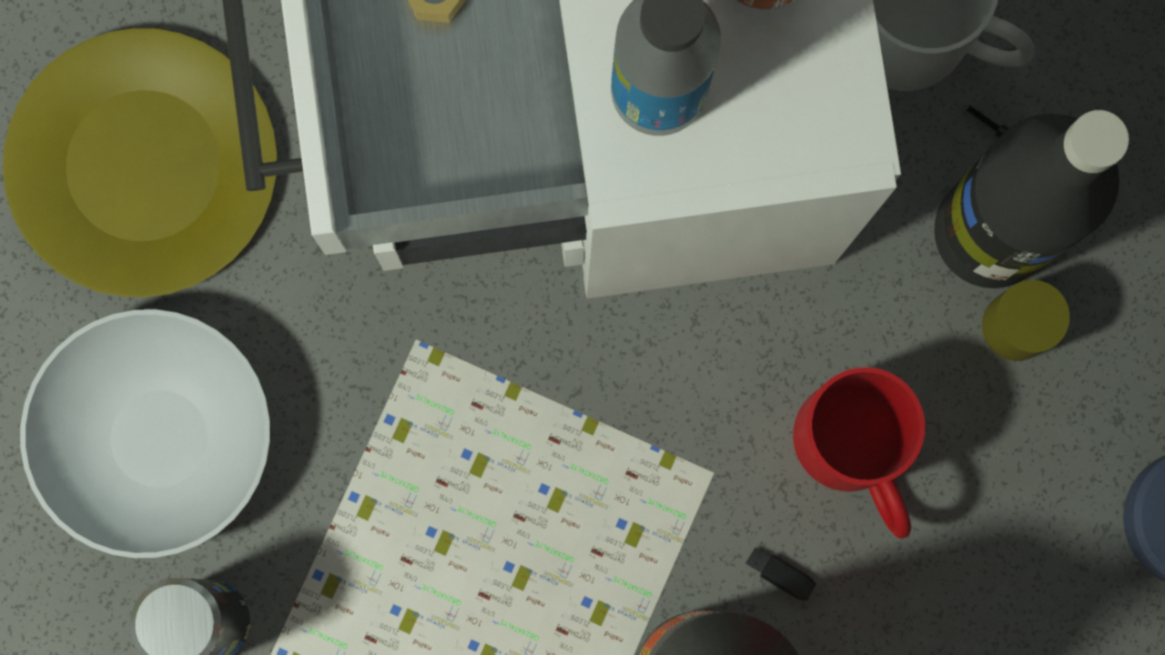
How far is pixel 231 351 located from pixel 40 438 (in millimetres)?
132

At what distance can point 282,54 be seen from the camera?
1.510 metres

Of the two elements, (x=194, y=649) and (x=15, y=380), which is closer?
(x=194, y=649)

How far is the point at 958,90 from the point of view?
1511 millimetres

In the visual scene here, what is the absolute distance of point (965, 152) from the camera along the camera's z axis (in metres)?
1.506

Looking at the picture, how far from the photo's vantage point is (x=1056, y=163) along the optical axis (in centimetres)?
124.1

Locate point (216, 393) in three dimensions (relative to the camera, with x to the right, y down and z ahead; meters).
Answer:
(-0.234, 0.042, 1.473)

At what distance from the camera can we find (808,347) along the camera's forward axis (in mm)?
1490

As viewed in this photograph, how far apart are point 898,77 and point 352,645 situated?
502 mm

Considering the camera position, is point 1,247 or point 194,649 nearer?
point 194,649

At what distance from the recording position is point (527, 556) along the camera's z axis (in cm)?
147.3

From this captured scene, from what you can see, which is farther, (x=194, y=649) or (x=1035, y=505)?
(x=1035, y=505)

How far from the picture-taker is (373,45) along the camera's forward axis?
131.3 centimetres

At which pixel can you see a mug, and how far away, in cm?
[937,33], 151.1 cm

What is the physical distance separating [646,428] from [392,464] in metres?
0.164

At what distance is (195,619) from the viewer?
133.3 centimetres

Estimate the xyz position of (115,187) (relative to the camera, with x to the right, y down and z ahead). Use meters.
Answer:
(-0.303, -0.090, 1.494)

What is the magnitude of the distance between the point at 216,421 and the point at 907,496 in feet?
1.461
